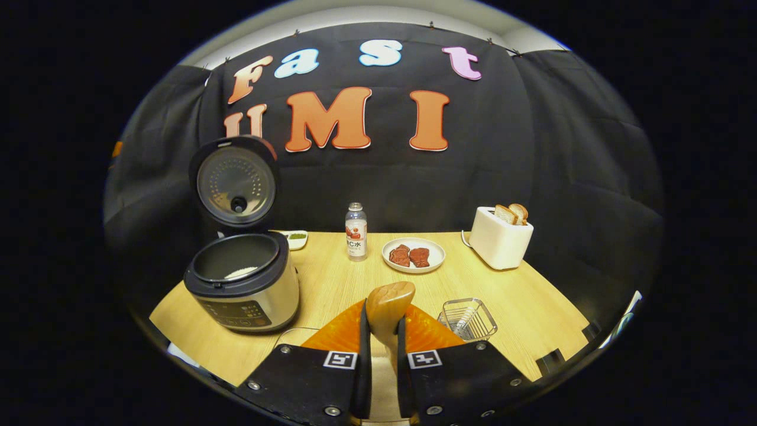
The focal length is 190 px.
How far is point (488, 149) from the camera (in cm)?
71.5
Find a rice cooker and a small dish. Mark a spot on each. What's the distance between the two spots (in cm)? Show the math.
Rice cooker: at (240, 276), depth ≈ 22.3 cm
Small dish: at (411, 241), depth ≈ 69.9 cm
Difference in the image plane ≈ 33.6 cm
Depth difference = 69.9 - 22.3 = 47.6 cm
Distance = √(difference in the image plane² + depth difference²) = √(33.6² + 47.6²) = 58.3 cm
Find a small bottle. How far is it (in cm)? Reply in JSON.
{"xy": [356, 220], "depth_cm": 55.9}
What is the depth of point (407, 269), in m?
0.52
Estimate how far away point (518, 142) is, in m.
0.69
